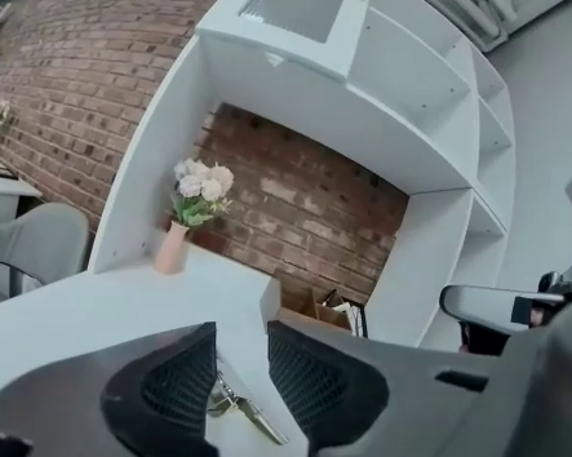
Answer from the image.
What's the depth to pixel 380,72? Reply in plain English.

Pixel 380,72 sits about 53.5 cm away.

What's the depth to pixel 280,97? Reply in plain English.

Pixel 280,97 sits about 41.0 cm away.

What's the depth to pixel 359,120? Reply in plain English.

Pixel 359,120 sits about 40.0 cm away.

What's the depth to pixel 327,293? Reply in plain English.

Pixel 327,293 sits about 52.0 cm away.

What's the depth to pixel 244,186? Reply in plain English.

Pixel 244,186 sits about 59.0 cm away.

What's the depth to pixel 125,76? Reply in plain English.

Pixel 125,76 sits about 46.0 cm away.

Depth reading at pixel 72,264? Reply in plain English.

Approximately 34.1 cm.

